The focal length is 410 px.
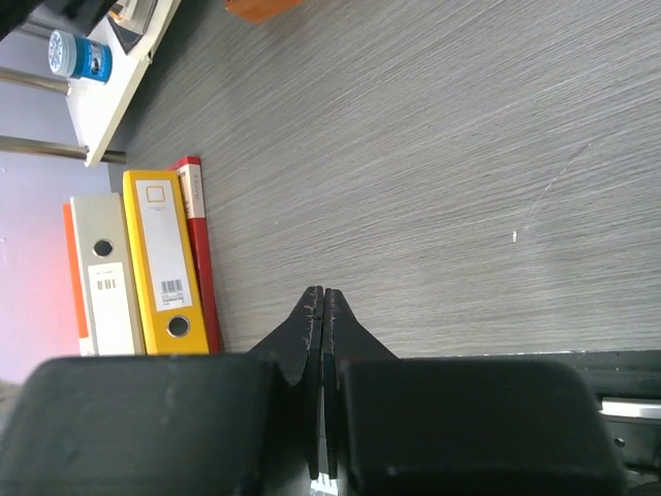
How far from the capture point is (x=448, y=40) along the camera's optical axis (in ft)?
1.160

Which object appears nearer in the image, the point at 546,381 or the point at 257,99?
the point at 546,381

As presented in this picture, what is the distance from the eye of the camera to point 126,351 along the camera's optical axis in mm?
618

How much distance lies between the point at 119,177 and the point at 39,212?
0.157 metres

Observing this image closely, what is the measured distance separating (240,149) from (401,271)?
0.943 ft

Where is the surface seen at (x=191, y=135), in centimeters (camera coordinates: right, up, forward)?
(-21.6, 17.1, 61.8)

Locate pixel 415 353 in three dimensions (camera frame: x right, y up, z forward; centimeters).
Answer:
(8.2, -10.4, 39.5)

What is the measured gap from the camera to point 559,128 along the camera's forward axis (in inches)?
11.97

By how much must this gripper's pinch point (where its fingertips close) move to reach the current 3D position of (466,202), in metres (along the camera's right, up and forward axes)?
(0.120, 0.058, 0.204)

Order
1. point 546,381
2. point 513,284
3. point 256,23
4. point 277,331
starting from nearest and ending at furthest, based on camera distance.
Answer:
point 546,381
point 277,331
point 513,284
point 256,23

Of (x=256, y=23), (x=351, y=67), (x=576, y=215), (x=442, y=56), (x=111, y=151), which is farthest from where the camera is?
(x=111, y=151)

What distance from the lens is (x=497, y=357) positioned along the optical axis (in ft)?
1.125

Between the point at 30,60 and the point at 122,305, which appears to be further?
the point at 30,60

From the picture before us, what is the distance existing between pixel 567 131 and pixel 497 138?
0.052 metres

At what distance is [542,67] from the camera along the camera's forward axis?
0.308 metres

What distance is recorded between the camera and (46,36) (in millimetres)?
788

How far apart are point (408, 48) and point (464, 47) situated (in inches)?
2.19

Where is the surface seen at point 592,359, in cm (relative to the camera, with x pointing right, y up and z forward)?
(19.7, -8.4, 30.3)

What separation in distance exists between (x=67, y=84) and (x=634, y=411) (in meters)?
0.974

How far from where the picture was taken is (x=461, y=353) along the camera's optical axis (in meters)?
0.365

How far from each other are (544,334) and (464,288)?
0.239 ft

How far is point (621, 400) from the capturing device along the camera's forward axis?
0.962 feet

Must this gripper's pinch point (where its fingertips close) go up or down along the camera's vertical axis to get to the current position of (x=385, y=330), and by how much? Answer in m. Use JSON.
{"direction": "down", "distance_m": 0.067}

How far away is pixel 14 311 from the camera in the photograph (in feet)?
2.326

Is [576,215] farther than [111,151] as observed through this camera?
No

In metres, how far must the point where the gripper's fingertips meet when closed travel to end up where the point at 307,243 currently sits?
0.330

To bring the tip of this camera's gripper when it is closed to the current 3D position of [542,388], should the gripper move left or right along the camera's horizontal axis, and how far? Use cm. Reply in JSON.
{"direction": "right", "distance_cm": 2.0}
